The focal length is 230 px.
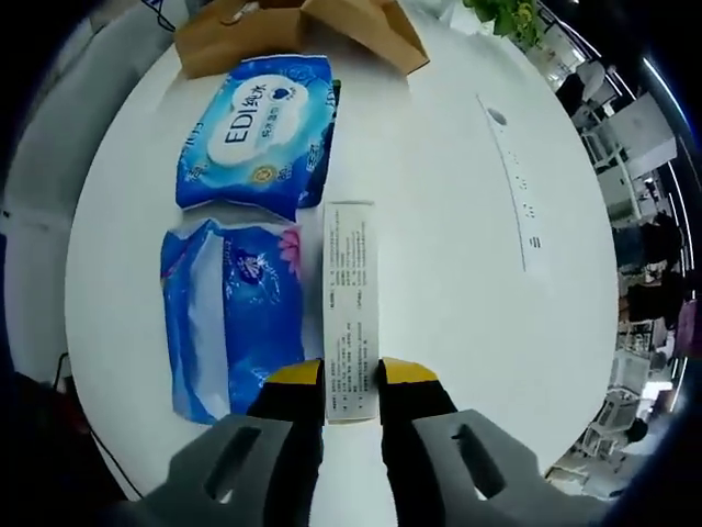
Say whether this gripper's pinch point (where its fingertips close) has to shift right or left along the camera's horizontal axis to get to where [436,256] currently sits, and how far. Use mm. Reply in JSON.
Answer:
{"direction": "right", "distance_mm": 63}

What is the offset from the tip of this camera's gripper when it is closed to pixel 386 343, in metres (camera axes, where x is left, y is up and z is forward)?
(-0.016, -0.010, 0.045)

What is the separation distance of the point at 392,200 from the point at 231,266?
142mm

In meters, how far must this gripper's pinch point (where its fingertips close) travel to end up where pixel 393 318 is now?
0.05

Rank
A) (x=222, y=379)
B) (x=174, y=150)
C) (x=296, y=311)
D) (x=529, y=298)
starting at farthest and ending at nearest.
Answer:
(x=529, y=298)
(x=174, y=150)
(x=296, y=311)
(x=222, y=379)

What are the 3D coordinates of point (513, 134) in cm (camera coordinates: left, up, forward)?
(-26.6, 20.5, 26.7)

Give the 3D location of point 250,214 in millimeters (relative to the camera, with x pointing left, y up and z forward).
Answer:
(80, 36, 169)

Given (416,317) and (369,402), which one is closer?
(369,402)

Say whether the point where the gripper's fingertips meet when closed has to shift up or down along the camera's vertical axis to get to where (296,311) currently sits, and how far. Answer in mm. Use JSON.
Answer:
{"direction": "up", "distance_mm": 26}

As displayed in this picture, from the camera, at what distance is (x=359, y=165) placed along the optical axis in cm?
19.5

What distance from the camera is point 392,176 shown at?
0.20 metres

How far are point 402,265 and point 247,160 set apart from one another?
14.3cm

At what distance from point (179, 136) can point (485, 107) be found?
0.42m

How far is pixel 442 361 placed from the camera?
0.586 ft

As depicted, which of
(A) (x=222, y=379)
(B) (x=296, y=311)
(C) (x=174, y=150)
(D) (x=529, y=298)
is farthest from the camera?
(D) (x=529, y=298)

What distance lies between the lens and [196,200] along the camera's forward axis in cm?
13.4

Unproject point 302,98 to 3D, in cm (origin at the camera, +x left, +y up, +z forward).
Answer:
(4.1, 13.5, 15.6)

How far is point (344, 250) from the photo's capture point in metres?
0.12

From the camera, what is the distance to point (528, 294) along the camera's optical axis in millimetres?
213

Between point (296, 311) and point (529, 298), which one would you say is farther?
point (529, 298)

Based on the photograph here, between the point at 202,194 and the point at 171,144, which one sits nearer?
the point at 202,194

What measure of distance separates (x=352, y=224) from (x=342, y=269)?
2.4 cm

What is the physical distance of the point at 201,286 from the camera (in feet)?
0.33

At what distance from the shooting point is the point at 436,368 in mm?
177

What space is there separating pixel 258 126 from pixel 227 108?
0.153 ft

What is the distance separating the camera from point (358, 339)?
0.11m

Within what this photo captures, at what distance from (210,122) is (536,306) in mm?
396
